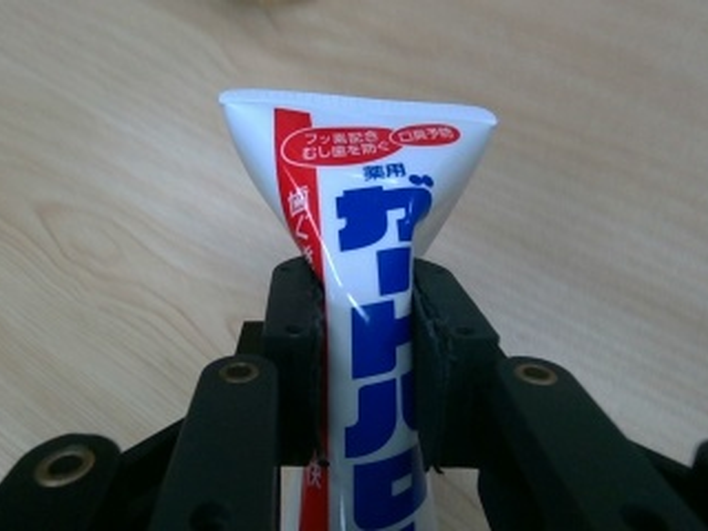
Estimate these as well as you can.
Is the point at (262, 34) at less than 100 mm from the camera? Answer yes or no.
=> No.
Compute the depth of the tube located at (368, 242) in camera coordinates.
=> 88 mm.
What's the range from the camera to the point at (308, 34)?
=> 207 mm.
